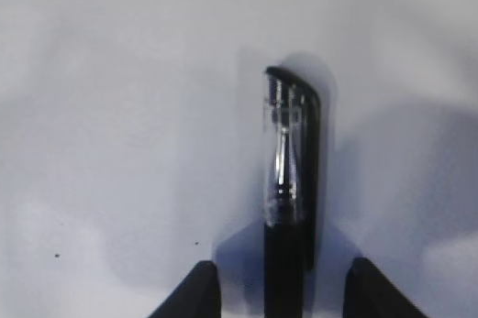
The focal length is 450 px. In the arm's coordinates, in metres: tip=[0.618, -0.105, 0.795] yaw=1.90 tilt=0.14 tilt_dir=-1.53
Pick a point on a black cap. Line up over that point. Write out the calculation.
Black cap: at (285, 205)
Where the gripper would land: (279, 273)
Gap right in the picture ≈ 0.003 m
Gap up in the picture ≈ 0.023 m
Picture right, in the arm's axes = (cos(yaw), sin(yaw)) = (cos(1.90), sin(1.90)) = (-0.323, 0.946)
Picture up, in the arm's axes = (-sin(yaw), cos(yaw)) = (-0.946, -0.323)
Move = gap right * picture right + gap up * picture up = 0.003 * (-0.323, 0.946) + 0.023 * (-0.946, -0.323) = (-0.023, -0.005) m
Target = tip + move = (0.618, -0.105) + (-0.023, -0.005) = (0.595, -0.110) m
Length of the move = sqrt((-0.023)^2 + (-0.005)^2) = 0.024 m
Lined up already (within 0.02 m)? 0.024 >= 0.02, so no
